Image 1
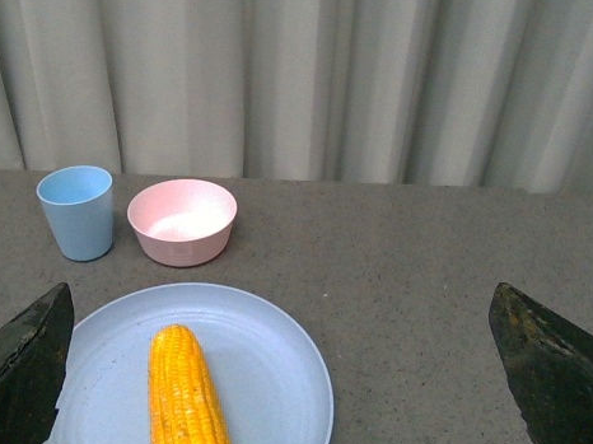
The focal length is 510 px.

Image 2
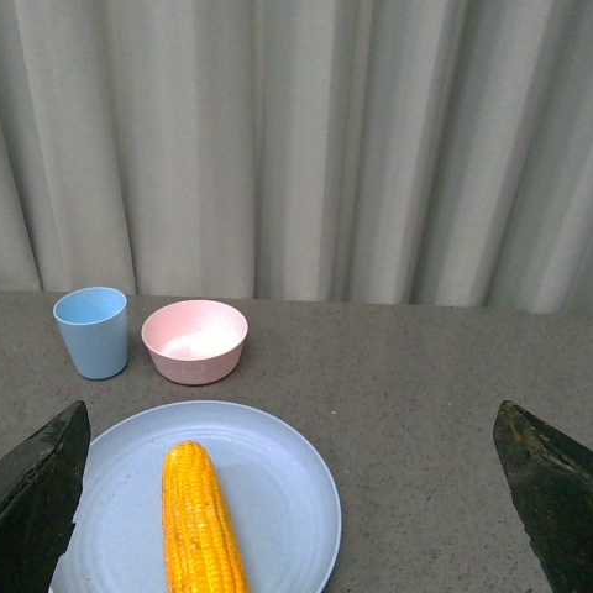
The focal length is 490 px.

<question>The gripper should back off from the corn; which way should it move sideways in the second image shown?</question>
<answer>Right</answer>
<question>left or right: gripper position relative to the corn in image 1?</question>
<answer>Right</answer>
